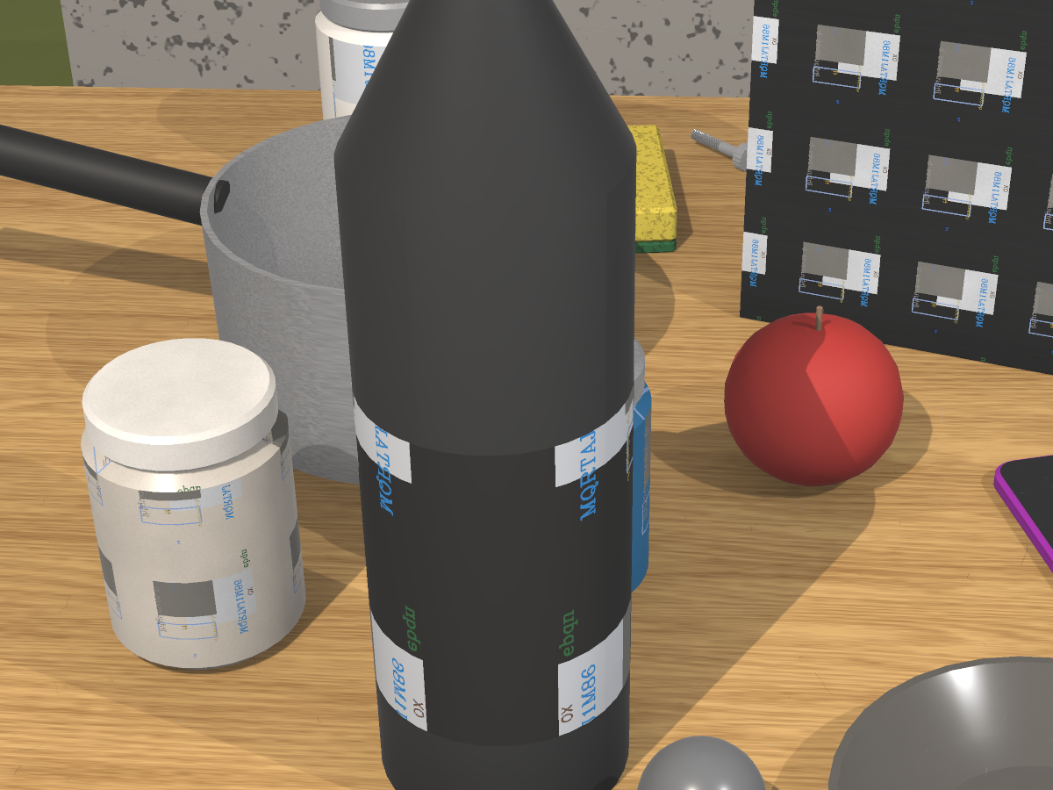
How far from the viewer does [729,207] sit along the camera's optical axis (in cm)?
103.8

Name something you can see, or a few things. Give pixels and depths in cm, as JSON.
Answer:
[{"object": "bolt", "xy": [724, 147], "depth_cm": 107.7}]

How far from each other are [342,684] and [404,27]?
280 mm

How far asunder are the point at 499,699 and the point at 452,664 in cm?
2.0

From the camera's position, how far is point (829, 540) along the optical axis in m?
0.80

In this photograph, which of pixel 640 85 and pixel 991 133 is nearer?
pixel 991 133

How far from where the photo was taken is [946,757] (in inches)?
26.82

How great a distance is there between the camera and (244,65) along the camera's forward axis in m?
1.39

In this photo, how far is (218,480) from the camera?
691 millimetres

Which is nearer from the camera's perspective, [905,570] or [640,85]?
[905,570]

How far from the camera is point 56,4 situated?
3.03 m

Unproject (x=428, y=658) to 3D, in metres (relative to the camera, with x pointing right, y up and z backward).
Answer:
(-0.031, -0.084, -0.633)

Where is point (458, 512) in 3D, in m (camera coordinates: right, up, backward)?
(-0.020, -0.035, -0.595)

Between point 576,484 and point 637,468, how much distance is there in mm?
139

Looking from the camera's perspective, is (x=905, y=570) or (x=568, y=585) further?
(x=905, y=570)

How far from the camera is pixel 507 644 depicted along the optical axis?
24.49 inches

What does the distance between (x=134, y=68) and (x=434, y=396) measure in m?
0.89

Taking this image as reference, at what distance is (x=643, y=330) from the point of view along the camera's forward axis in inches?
36.88
